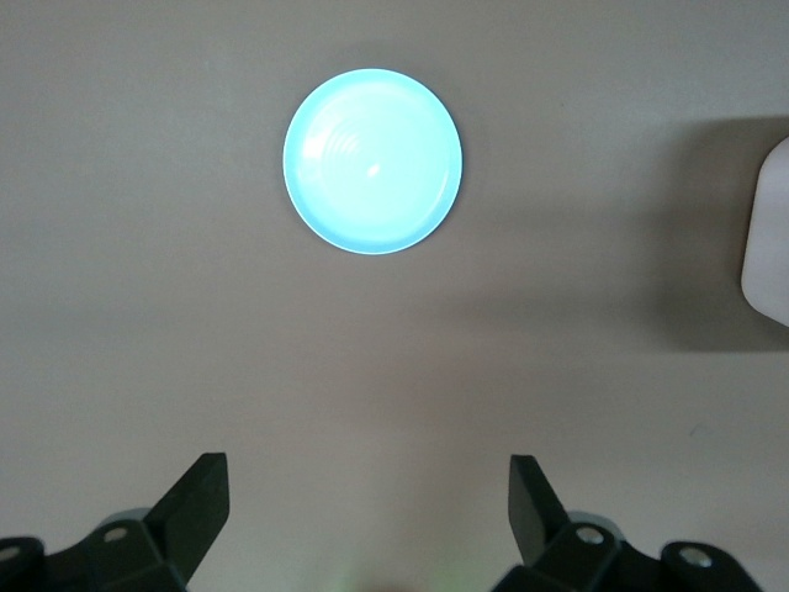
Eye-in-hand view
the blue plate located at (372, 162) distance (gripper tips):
402 millimeters
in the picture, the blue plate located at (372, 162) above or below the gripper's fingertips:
above
